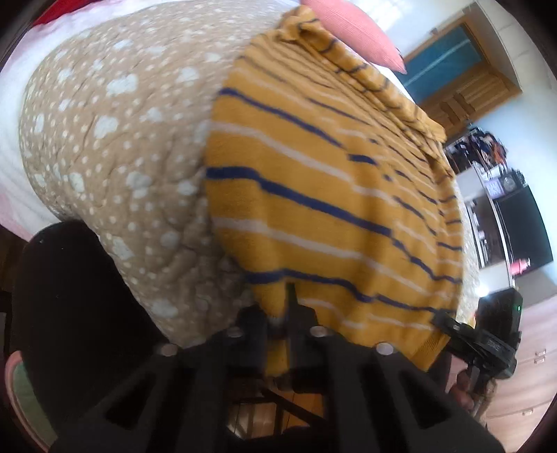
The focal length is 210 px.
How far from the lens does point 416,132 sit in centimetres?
25.6

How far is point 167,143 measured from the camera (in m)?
0.083

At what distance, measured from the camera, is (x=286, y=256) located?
0.100 metres

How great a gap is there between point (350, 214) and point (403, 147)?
0.175 m

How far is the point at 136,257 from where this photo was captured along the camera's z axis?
86 millimetres

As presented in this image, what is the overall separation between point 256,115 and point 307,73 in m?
0.100

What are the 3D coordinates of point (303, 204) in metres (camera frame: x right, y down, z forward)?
(0.013, -0.014, 0.103)

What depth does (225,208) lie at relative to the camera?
0.090 metres

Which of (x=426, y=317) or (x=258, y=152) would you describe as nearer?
(x=258, y=152)

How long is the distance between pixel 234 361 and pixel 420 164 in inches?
11.21

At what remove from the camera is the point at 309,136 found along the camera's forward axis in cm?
10.8

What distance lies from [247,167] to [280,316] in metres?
0.068

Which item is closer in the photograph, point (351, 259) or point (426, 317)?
point (351, 259)

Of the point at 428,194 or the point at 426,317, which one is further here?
the point at 428,194

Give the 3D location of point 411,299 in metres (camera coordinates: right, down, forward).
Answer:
(0.110, 0.053, 0.143)

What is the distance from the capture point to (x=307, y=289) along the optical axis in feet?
0.357

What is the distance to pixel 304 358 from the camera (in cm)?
6.3

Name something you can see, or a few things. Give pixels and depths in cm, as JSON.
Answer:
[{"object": "beige dotted quilt", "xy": [115, 139], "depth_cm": 7.2}, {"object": "mustard striped garment", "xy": [331, 194], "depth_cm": 11.0}]
